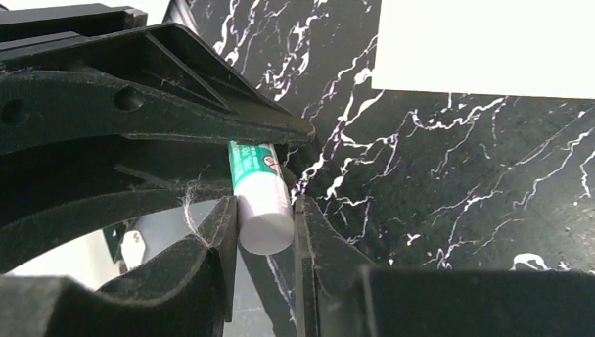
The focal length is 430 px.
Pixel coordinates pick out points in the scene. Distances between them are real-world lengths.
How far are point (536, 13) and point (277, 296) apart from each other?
0.412 meters

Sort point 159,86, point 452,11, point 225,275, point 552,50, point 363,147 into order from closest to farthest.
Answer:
point 225,275, point 159,86, point 552,50, point 452,11, point 363,147

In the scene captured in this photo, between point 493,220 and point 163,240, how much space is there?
25.07 inches

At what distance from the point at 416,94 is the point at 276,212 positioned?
0.882ft

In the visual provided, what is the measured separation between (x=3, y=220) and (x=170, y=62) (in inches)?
3.14

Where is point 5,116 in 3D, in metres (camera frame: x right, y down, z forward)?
(-0.077, -0.014, 0.109)

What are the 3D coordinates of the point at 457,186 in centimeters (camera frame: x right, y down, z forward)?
(13.0, 1.4, 34.7)

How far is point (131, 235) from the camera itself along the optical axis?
90.1 cm

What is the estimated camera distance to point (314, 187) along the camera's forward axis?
0.477 metres

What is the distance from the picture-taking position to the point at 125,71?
0.159 meters

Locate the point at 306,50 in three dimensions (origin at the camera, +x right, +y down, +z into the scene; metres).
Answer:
(0.010, -0.132, 0.472)

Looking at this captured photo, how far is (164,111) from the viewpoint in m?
0.142

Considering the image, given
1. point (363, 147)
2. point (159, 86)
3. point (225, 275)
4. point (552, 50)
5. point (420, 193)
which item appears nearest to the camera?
point (225, 275)

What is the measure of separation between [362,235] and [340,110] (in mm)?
129

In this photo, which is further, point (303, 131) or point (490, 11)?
point (490, 11)

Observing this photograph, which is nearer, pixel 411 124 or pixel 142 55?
pixel 142 55

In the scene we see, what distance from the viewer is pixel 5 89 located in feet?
0.340

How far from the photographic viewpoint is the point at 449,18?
13.43 inches

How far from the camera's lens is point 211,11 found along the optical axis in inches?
24.73

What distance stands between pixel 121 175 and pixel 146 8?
2.092 ft

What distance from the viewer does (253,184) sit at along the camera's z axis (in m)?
0.148

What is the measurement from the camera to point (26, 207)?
0.436 feet
